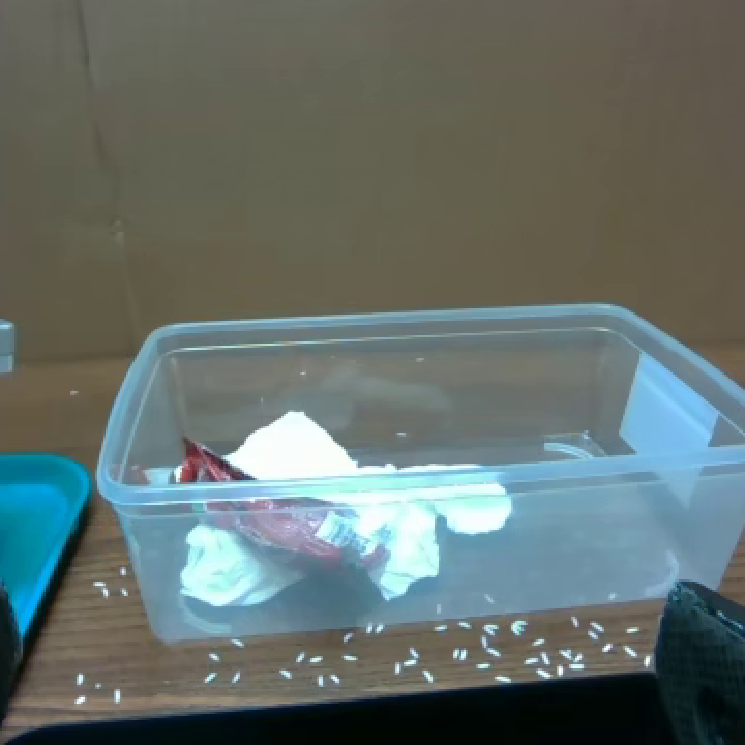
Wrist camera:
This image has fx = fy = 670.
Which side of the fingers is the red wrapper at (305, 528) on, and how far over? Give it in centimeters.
1.3 cm to the left
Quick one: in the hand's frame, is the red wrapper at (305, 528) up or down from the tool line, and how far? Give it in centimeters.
11.5 cm down
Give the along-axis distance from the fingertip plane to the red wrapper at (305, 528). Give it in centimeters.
16.8 cm
